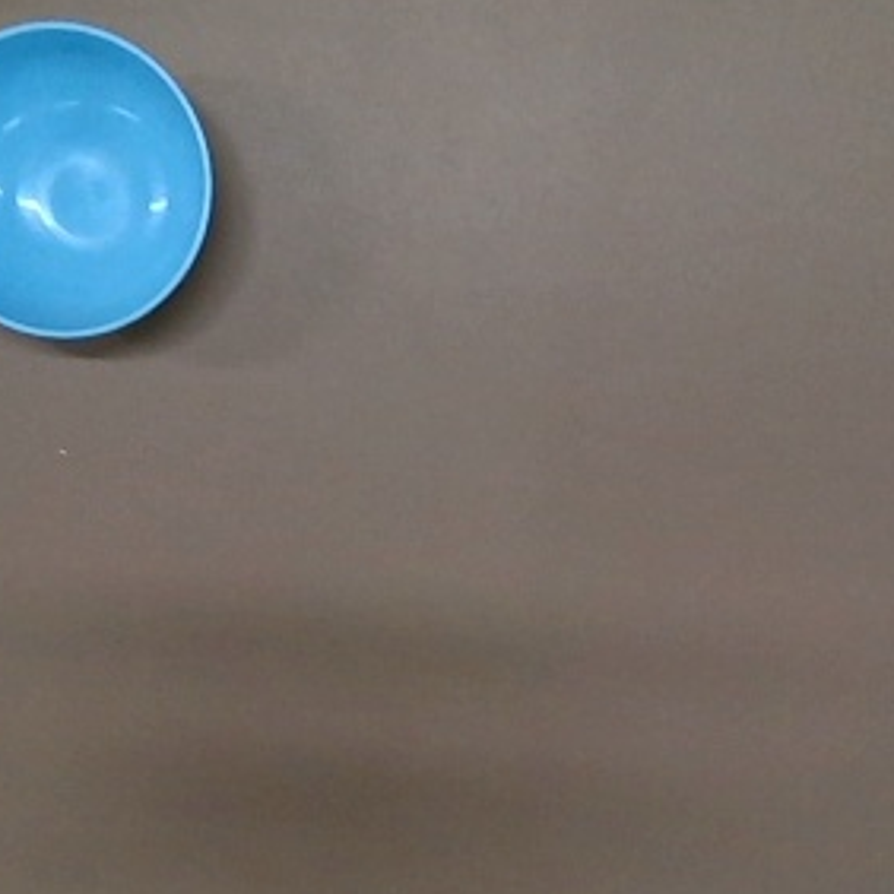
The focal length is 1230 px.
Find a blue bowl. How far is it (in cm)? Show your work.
Position in the image: (61, 160)
Opposite edges: (58, 23), (58, 337)
Size in pixels = 337 - 23 = 314 px
True size: about 13.6 cm
Distance from the camera = focal length * true size / size in pixels = 1230 * 13.6 / 314 = 53.3 cm
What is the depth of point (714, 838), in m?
0.637
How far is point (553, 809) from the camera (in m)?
0.636
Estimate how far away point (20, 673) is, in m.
0.628
